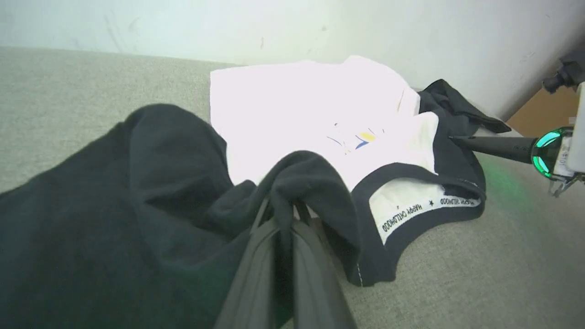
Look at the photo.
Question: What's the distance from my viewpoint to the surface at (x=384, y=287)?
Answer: That's 14.2 centimeters.

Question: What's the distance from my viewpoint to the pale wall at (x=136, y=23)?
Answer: That's 36.7 centimeters.

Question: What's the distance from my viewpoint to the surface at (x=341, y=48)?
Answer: That's 50.3 centimeters.

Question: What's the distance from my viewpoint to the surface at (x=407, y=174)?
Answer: That's 19.2 centimeters.

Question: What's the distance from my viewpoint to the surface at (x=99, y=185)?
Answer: That's 13.5 centimeters.

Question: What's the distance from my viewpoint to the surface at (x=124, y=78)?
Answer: That's 23.5 centimeters.

